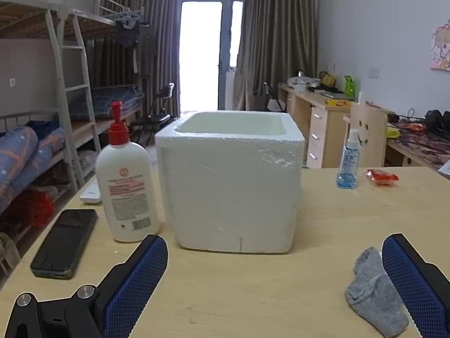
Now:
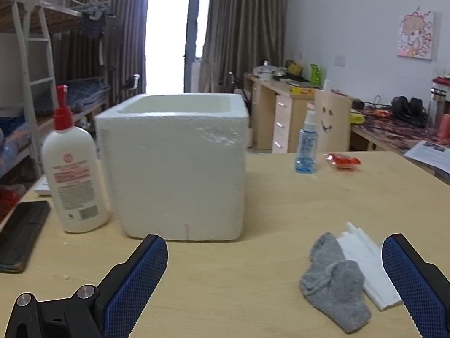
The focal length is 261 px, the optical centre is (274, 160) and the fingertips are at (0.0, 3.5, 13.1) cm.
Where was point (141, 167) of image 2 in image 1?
[200, 184]
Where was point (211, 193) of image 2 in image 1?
[267, 209]
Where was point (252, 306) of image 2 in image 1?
[303, 314]
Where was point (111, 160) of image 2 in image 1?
[170, 177]
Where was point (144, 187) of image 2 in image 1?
[202, 202]
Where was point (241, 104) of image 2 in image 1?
[293, 126]
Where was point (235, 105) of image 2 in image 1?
[288, 126]
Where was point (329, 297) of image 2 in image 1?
[372, 306]
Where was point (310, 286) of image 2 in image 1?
[355, 296]
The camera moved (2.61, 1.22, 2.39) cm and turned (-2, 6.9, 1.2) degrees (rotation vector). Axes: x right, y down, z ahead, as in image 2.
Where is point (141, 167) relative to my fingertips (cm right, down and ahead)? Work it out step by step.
Match in image 1: (200, 184)
Lens distortion: too large to triangulate
Depth by eye ≈ 26.1 cm
Right of the camera ≈ -14.7 cm
Down from the camera ≈ 0.7 cm
Offset = (right, down, depth) - fingertips = (-14.7, 0.7, 26.1) - (0.0, 3.5, 13.1) = (-14.7, -2.8, 13.0) cm
Is that point where the fingertips would close? no
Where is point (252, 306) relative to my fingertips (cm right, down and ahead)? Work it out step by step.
Match in image 1: (303, 314)
Lens distortion: too large to triangulate
Depth by eye ≈ 23.0 cm
Right of the camera ≈ -2.2 cm
Down from the camera ≈ 14.5 cm
Offset = (right, down, depth) - fingertips = (-2.2, 14.5, 23.0) - (0.0, 3.5, 13.1) = (-2.2, 11.0, 9.9) cm
Is that point where the fingertips would close? no
